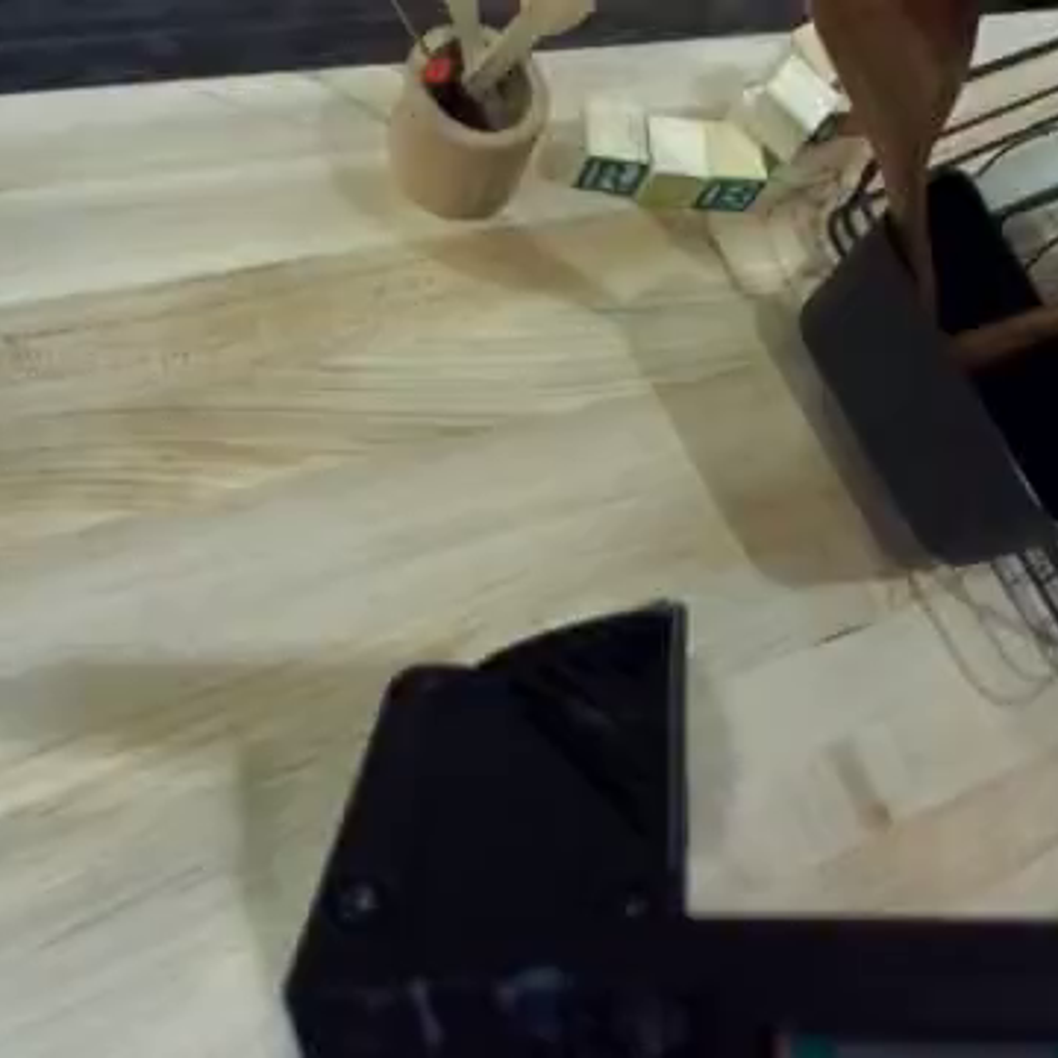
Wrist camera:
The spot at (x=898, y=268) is 11.9 cm above the work surface.
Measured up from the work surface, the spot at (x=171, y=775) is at 0.0 cm.
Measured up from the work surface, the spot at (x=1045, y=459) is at 8.5 cm.
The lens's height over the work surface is 43.9 cm.
